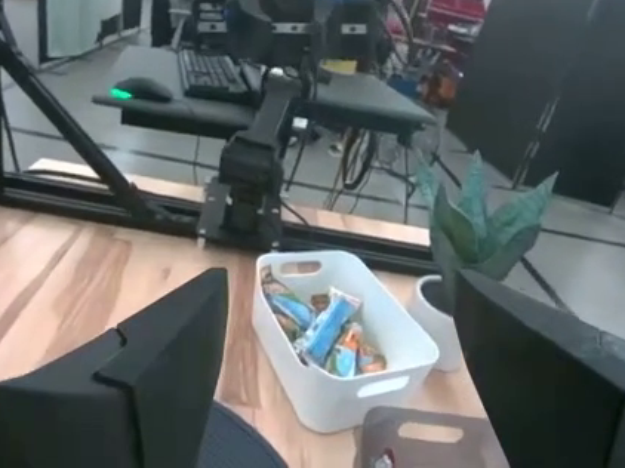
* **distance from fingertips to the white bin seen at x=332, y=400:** 37.0cm
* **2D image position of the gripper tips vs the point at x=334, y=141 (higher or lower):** lower
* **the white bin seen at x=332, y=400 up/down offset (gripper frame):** down 26.7cm
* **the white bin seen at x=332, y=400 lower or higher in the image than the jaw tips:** lower
